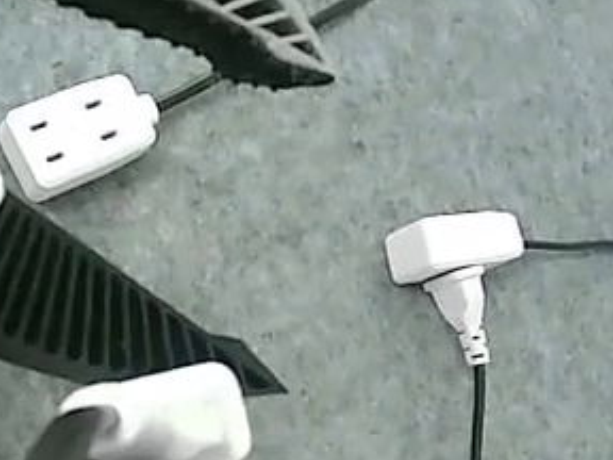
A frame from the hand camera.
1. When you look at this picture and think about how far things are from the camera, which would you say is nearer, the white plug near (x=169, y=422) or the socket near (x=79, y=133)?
The white plug
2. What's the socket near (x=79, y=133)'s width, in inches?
1.3 in
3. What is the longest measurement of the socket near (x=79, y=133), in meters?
0.058 m
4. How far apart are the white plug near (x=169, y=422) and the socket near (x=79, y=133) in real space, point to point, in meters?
0.227 m
